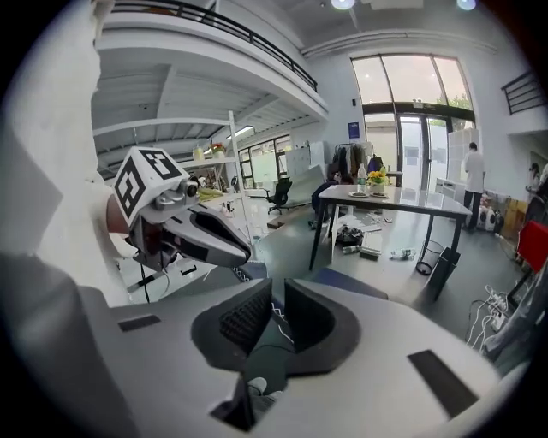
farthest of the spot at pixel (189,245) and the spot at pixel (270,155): spot at pixel (270,155)
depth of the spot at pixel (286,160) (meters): 4.25
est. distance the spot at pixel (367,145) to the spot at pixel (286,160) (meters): 2.54
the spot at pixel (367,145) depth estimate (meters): 2.69
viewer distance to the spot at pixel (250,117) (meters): 3.28
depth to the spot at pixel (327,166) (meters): 3.49
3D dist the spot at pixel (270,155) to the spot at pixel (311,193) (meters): 2.76
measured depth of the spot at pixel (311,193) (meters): 3.80
